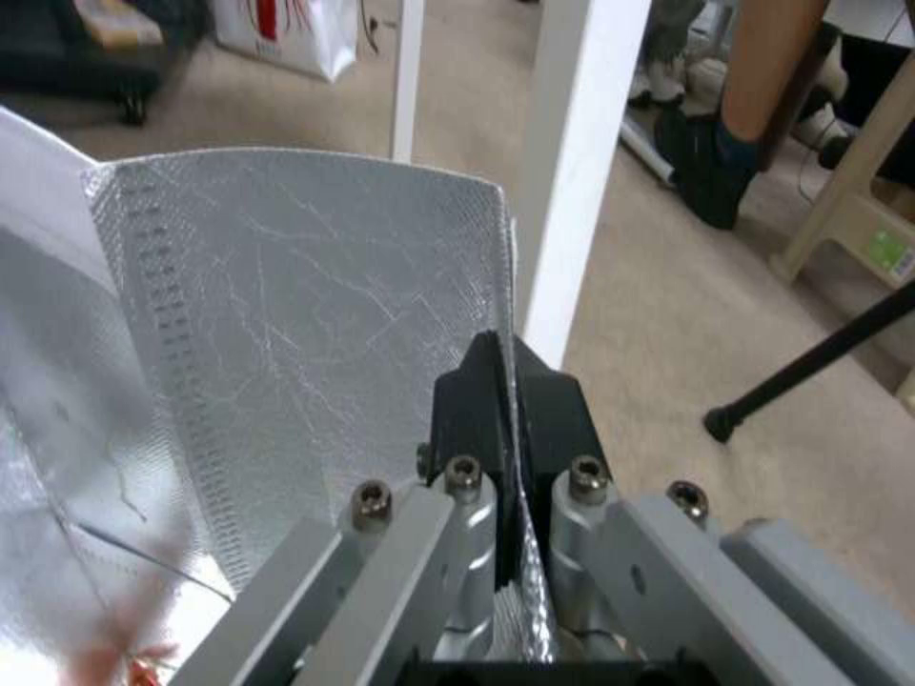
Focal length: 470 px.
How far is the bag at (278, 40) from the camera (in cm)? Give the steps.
Real size ~ 32.9 cm
Edges: (217, 40), (355, 40)
Apparent size = 355 - 217 = 138 px
Distance = focal length * real size / apparent size = 470 * 32.9 / 138 = 112.1 cm
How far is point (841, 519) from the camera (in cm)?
48.1
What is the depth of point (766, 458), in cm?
51.8
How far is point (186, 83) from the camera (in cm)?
94.0
